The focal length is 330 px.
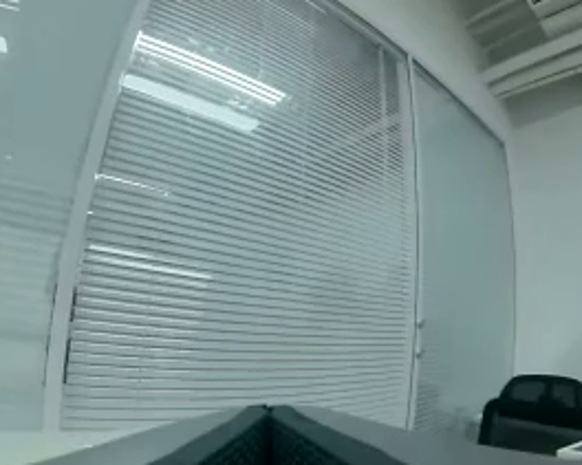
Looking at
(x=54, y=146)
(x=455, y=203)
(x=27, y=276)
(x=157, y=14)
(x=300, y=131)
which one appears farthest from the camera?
(x=455, y=203)

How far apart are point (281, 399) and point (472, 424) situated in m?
1.093

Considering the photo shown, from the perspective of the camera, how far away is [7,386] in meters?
0.434

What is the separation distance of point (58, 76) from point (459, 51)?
6.639 ft

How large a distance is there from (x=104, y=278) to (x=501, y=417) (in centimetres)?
138.6

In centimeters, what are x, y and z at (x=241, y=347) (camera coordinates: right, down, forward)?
(-11.1, 26.1, 72.1)

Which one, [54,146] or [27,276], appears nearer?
[27,276]

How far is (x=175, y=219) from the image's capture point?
2.237 feet

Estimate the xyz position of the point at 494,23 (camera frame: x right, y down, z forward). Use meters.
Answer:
(1.360, -1.385, 1.849)

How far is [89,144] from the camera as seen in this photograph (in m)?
0.587

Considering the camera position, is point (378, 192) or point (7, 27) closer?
point (7, 27)

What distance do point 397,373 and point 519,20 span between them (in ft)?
7.592

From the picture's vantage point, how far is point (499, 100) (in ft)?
6.488

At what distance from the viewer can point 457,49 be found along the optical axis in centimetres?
173.8

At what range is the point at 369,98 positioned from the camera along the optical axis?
45.40 inches

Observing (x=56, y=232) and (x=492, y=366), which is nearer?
(x=56, y=232)

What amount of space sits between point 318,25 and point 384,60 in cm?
35.1

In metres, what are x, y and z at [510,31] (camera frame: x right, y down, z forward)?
(1.497, -1.360, 1.881)

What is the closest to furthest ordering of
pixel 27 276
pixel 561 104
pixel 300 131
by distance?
1. pixel 27 276
2. pixel 300 131
3. pixel 561 104

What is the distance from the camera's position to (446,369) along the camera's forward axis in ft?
3.882

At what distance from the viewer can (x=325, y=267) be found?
902 mm

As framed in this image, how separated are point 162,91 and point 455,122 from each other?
138.6cm

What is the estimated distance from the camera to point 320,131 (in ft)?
3.203
